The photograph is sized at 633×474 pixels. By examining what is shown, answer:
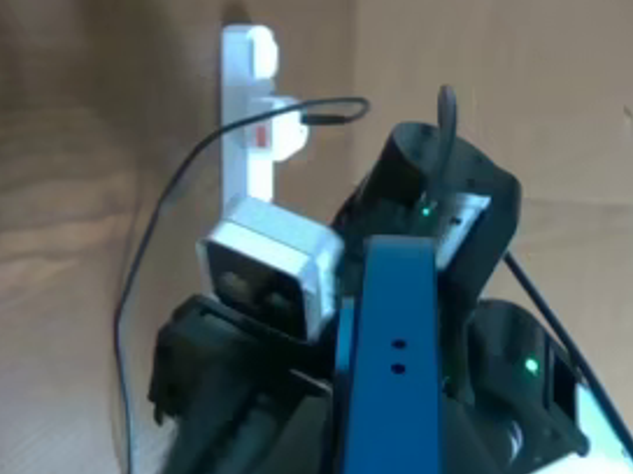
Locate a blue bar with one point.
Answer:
(392, 426)

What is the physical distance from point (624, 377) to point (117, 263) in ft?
2.400

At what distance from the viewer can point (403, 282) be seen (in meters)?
0.097

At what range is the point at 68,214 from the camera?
0.436 m

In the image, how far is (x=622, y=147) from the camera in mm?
914

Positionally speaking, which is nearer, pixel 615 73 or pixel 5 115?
pixel 5 115

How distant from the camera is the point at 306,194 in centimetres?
86.0

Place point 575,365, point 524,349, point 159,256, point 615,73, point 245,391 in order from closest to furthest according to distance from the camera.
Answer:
point 245,391
point 524,349
point 575,365
point 159,256
point 615,73

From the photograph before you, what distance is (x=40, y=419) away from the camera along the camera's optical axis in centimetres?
43.1

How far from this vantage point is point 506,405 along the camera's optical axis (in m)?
0.340

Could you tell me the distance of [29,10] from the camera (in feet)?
1.257

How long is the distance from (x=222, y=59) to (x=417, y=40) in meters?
0.435

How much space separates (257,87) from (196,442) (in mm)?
393

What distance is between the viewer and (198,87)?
0.579 metres

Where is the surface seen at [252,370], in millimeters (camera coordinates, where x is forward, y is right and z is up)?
(283, -22, -48)

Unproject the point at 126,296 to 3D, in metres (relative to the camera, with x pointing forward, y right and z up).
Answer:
(0.507, -0.121, -0.037)

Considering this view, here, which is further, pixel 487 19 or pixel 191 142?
pixel 487 19

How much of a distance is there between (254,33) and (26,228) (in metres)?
0.270
